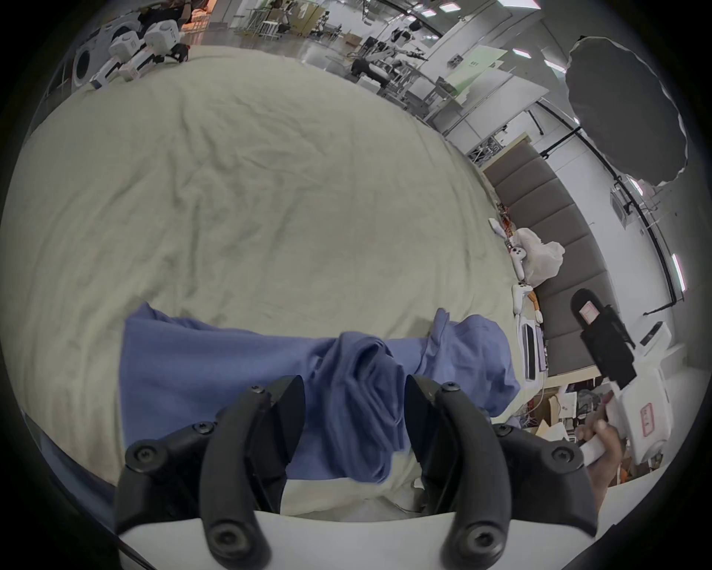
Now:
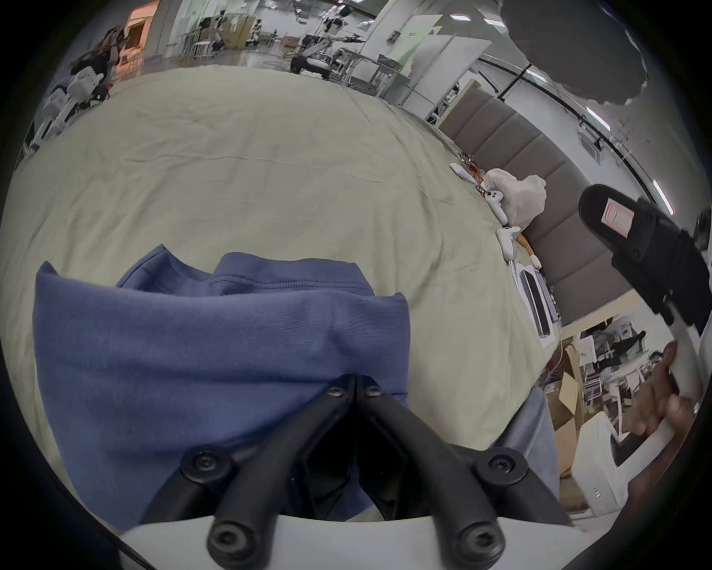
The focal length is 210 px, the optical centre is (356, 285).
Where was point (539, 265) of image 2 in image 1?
[540, 320]
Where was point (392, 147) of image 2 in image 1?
[449, 198]
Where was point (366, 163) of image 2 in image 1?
[432, 217]
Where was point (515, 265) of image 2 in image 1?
[520, 318]
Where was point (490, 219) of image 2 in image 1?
[510, 275]
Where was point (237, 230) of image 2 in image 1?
[357, 268]
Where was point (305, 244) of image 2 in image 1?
[397, 288]
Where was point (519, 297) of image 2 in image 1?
[517, 346]
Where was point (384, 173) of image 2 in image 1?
[443, 229]
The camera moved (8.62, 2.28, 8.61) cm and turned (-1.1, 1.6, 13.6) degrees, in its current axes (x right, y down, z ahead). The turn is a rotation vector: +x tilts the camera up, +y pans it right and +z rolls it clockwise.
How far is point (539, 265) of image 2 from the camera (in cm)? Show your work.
Match in image 1: (540, 320)
Lens distortion: too large to triangulate
Depth by eye ~ 51.6 cm
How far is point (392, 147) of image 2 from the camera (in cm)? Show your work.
Match in image 1: (449, 198)
Lens distortion: too large to triangulate
Depth by eye ~ 39.1 cm
